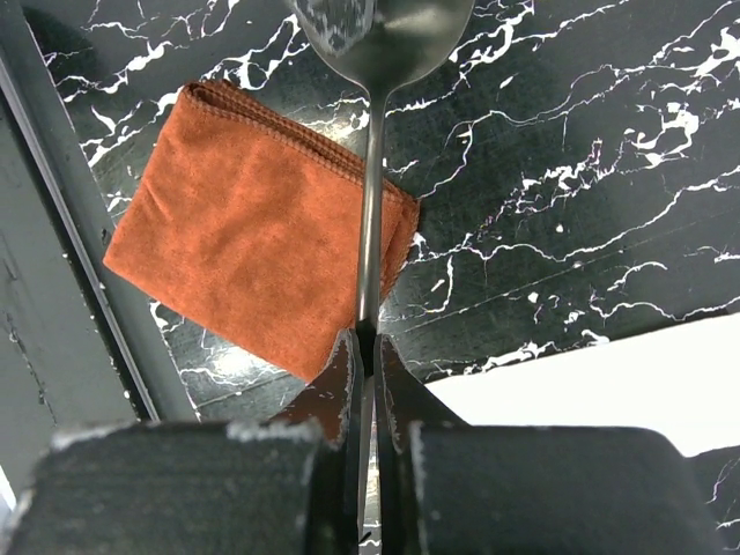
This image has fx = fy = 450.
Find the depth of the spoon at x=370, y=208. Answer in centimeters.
I'd say 13.6 cm.
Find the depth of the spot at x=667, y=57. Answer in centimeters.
I'd say 28.6 cm.
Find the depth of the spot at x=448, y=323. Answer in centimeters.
I'd say 31.3 cm.
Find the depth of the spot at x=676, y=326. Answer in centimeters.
I'd say 29.9 cm.
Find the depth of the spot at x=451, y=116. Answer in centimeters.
I'd say 30.0 cm.
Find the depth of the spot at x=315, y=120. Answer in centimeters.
I'd say 30.8 cm.
